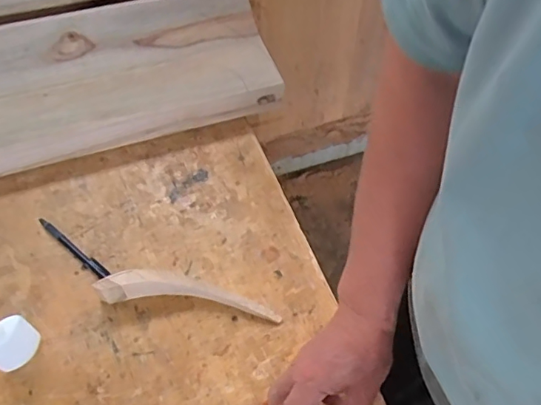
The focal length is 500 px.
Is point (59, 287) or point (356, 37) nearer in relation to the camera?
point (59, 287)

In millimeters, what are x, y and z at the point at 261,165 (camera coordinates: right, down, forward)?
(-12, -50, 696)

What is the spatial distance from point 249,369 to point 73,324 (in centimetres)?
20.3

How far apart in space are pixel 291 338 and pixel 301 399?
0.134 meters

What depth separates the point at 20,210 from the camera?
63.8cm

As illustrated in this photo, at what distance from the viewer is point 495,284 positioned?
26.3 centimetres

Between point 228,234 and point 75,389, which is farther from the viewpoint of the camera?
point 228,234

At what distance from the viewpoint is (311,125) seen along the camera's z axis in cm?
172.5

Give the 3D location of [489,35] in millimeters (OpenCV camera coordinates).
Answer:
(103, -78, 240)

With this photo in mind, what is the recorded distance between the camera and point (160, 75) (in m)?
0.719

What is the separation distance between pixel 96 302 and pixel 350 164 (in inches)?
51.53

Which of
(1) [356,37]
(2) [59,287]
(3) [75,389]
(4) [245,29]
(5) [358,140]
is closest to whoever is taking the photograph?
(3) [75,389]

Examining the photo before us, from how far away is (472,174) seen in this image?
0.260 m

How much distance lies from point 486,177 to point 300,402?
0.871 ft

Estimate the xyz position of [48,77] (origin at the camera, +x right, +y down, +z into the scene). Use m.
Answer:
(-0.303, -0.168, 0.706)

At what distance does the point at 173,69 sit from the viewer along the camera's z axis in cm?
72.7

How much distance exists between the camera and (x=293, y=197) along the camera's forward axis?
1.698 metres

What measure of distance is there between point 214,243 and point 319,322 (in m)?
0.162

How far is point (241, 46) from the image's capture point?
75.5 centimetres

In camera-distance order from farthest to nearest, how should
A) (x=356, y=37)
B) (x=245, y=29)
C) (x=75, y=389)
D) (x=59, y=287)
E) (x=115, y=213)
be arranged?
(x=356, y=37), (x=245, y=29), (x=115, y=213), (x=59, y=287), (x=75, y=389)

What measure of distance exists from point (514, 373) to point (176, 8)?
0.685 meters

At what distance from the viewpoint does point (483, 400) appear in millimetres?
292

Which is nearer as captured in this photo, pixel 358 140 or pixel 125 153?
pixel 125 153
